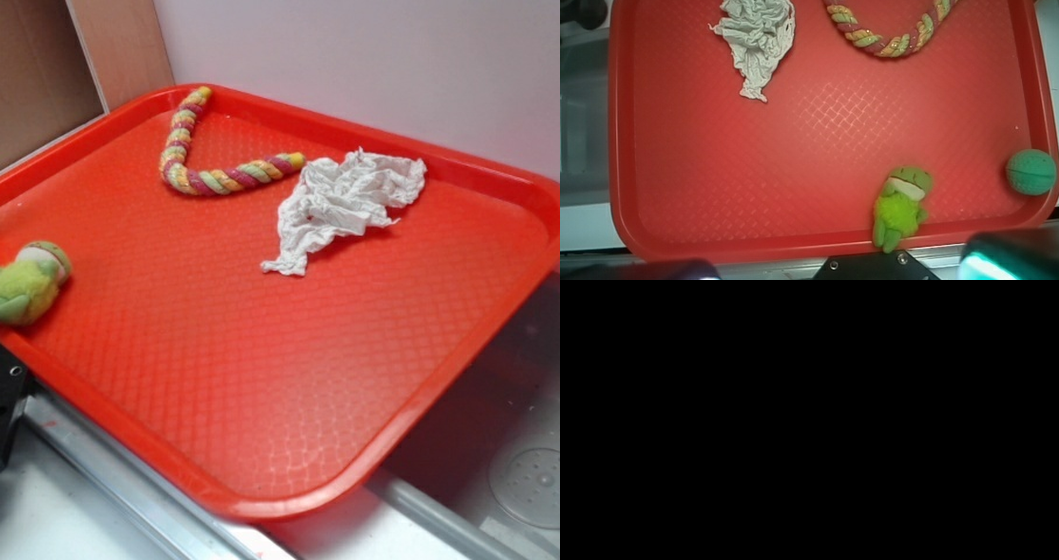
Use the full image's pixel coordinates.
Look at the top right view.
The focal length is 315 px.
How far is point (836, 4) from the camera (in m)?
0.291
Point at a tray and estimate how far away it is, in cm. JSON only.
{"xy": [846, 125], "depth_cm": 29.1}
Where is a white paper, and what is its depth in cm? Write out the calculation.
Position in the image: (756, 28)
Edges: (722, 18), (792, 42)
Size in pixels = √((792 − 722)² + (42 − 18)²) = 74 px
Actual size ≈ 7.2 cm
Distance from the camera = focal length × actual size / size in pixels = 315 × 7.2 / 74 = 30.6 cm
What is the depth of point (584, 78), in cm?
30.1
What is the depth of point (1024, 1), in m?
0.282
